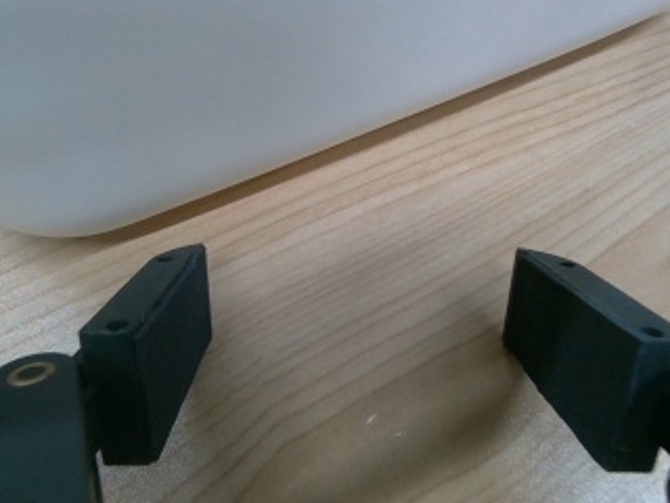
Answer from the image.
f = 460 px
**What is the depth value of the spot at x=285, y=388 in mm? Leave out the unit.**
102

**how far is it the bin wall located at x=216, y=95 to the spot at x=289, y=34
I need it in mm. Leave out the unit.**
19

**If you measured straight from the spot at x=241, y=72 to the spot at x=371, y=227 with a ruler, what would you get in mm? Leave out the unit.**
52

